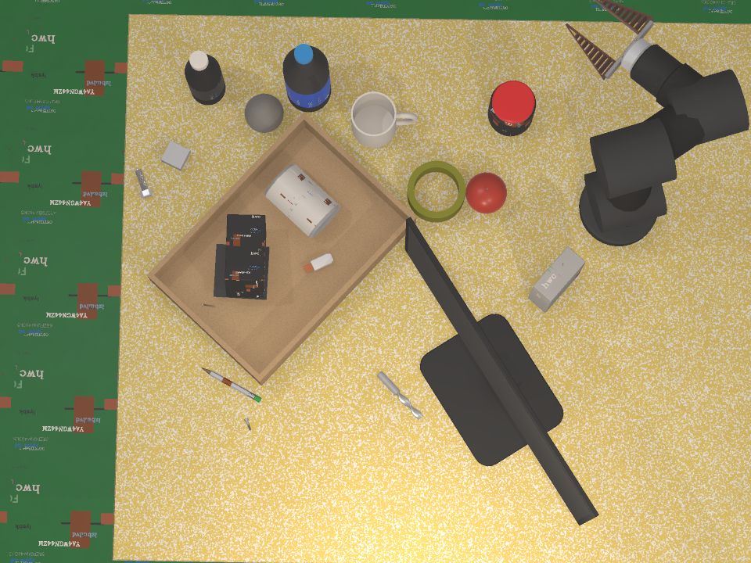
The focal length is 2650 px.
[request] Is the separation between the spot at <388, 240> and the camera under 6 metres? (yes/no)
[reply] Yes
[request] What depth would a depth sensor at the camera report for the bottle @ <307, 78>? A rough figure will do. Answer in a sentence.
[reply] The bottle @ <307, 78> sits about 4.3 metres away.
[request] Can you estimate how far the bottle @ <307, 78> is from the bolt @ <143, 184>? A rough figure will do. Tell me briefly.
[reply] approx 0.4 metres
